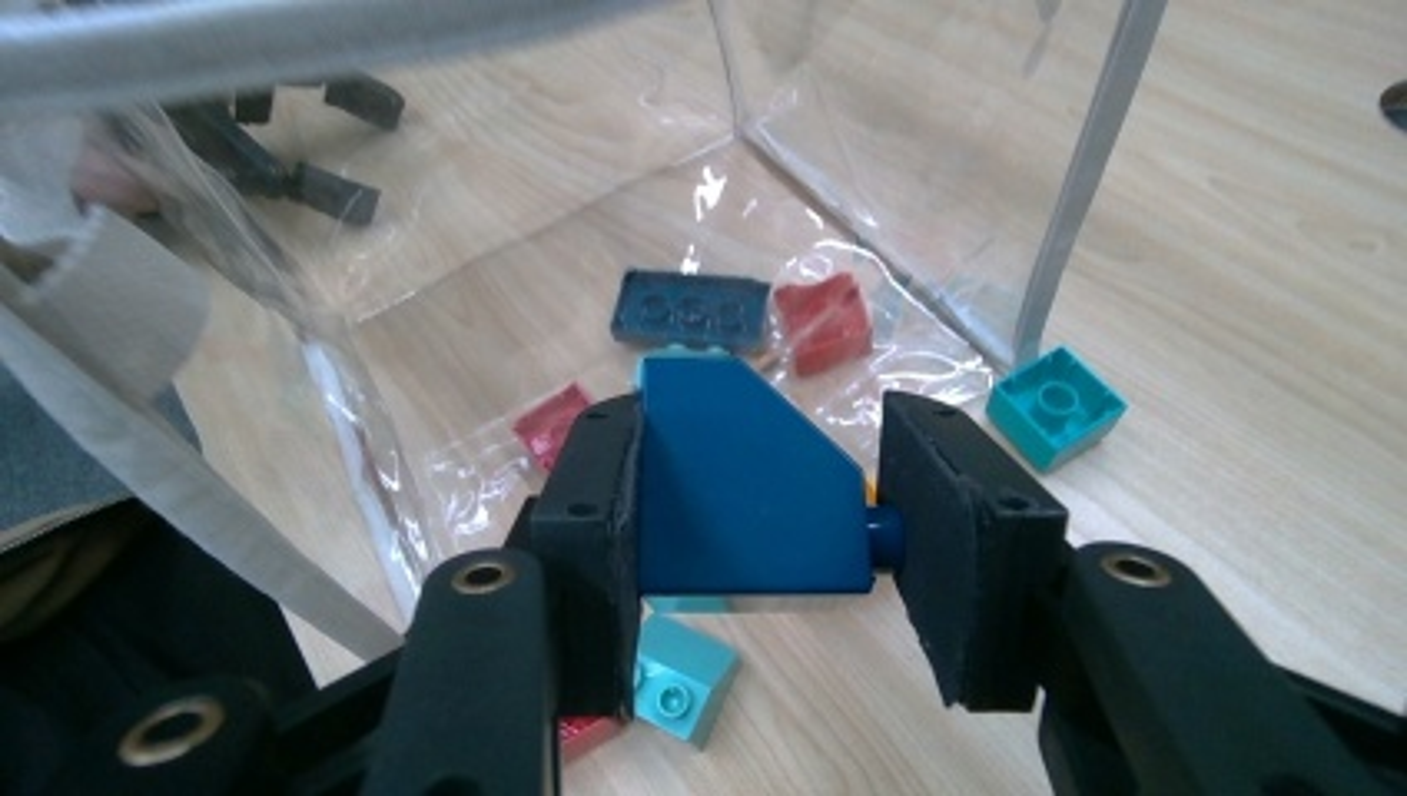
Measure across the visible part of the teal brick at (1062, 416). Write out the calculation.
Real size ~ 3.5 cm
Opposite edges: (1018, 367), (1087, 444)
Apparent size = sqrt((1087 - 1018)**2 + (444 - 367)**2) = 103 px
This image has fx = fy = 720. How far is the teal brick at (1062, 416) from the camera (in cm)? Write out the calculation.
Depth = focal length * real size / apparent size = 720 * 3.5 / 103 = 24.5 cm
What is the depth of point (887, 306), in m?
0.307
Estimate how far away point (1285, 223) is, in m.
0.302
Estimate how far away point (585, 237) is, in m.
0.355
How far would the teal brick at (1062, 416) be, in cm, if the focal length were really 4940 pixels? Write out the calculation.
Depth = focal length * real size / apparent size = 4940 * 3.5 / 103 = 167.9 cm
